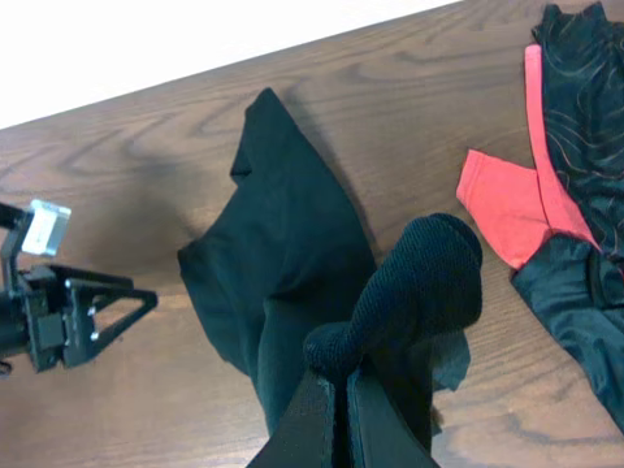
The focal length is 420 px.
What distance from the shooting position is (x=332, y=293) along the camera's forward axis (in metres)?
0.445

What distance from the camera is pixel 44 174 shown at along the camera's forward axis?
0.621 meters

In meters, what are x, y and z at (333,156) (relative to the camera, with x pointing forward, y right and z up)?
(0.536, 0.028, 0.098)

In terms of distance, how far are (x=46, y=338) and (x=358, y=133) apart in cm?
39.5

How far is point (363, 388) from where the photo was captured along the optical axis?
0.074 metres

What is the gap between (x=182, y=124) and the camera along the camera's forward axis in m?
0.603

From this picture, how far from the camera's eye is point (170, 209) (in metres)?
0.558

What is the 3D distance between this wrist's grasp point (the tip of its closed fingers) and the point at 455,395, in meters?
0.370

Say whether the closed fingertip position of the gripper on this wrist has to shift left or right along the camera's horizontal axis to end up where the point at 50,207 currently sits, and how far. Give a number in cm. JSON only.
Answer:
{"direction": "left", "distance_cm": 21.4}

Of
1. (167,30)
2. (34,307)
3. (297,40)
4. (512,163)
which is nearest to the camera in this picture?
(34,307)

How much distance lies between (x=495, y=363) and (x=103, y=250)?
0.488 meters

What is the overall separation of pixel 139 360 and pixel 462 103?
49.9 cm

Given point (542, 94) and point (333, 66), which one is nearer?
point (542, 94)

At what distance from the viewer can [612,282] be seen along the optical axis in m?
0.377

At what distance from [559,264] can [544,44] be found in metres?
0.287

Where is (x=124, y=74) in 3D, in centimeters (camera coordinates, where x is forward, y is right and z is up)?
(61.3, -26.6, 22.7)

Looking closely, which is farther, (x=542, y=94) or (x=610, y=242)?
(x=542, y=94)

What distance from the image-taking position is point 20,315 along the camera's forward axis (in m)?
0.340

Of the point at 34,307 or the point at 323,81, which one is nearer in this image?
the point at 34,307

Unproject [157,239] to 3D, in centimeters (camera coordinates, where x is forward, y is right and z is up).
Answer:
(54.6, -19.4, -0.7)

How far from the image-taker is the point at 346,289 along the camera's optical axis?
44.7cm

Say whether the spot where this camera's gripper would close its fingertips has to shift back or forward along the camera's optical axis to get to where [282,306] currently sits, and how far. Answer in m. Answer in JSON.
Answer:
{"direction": "forward", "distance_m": 0.340}

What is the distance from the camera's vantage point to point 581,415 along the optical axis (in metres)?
0.384

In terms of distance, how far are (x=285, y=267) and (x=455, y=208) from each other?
20.6 centimetres

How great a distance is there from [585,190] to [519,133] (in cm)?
10.6

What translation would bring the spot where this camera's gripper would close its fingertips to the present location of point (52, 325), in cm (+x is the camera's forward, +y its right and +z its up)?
(23.8, -20.3, -3.6)

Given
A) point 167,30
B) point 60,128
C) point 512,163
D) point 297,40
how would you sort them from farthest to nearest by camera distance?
point 60,128, point 297,40, point 167,30, point 512,163
